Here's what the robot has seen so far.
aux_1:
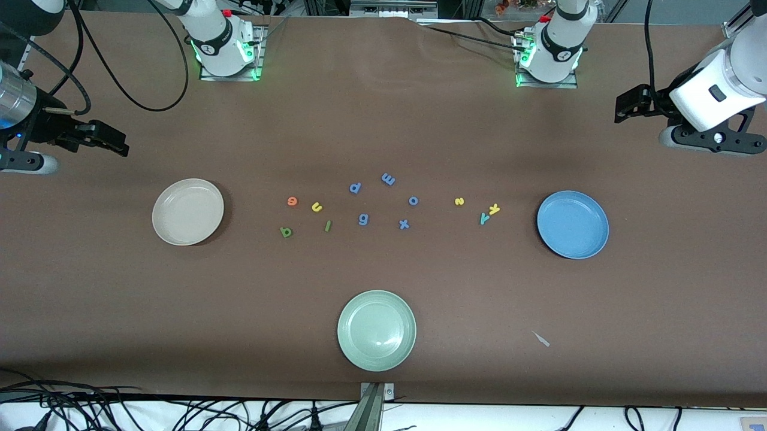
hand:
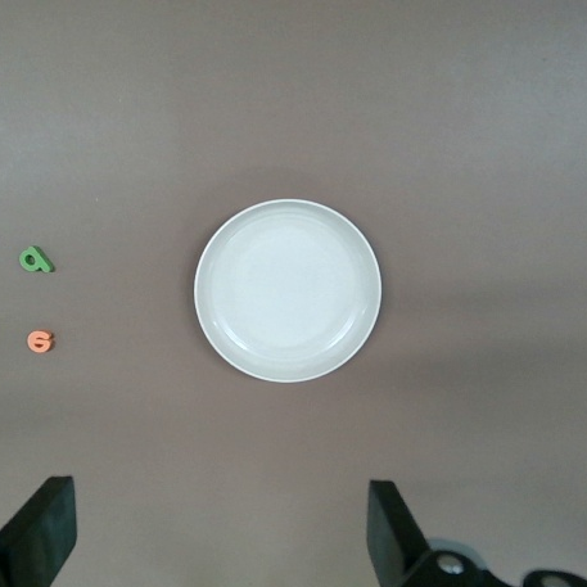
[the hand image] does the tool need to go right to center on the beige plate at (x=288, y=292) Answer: Yes.
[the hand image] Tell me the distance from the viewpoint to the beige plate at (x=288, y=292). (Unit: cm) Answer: Close to 54.9 centimeters.
